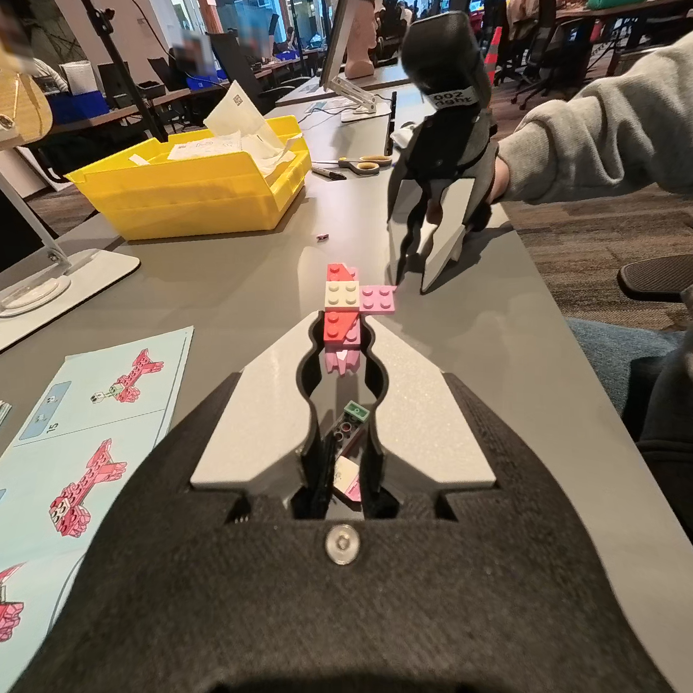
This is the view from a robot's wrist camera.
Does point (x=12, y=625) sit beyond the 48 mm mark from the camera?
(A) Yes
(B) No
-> (A) Yes
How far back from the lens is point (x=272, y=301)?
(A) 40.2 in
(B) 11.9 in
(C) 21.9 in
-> (B) 11.9 in
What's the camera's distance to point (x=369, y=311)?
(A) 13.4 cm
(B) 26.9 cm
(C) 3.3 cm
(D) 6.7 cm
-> (A) 13.4 cm
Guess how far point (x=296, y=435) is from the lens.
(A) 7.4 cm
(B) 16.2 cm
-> (A) 7.4 cm
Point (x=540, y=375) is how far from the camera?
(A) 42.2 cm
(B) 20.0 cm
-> (B) 20.0 cm
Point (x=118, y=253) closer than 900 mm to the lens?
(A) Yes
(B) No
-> (A) Yes
